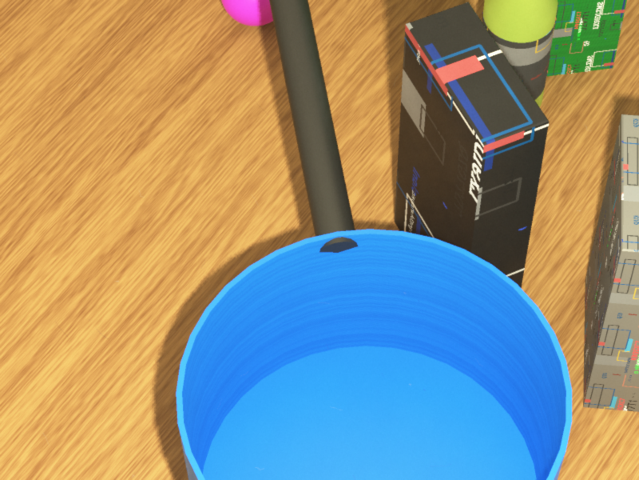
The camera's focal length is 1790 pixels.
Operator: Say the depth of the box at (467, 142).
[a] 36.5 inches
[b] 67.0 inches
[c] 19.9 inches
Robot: [a]
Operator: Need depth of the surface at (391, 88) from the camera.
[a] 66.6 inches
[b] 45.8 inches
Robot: [b]
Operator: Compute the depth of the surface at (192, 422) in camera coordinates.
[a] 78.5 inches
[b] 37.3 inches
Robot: [b]
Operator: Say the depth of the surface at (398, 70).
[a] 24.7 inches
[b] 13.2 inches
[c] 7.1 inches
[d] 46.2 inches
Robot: [d]
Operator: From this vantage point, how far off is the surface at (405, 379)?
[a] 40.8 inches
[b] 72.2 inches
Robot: [a]
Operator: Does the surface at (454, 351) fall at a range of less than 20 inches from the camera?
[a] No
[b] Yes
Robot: [a]
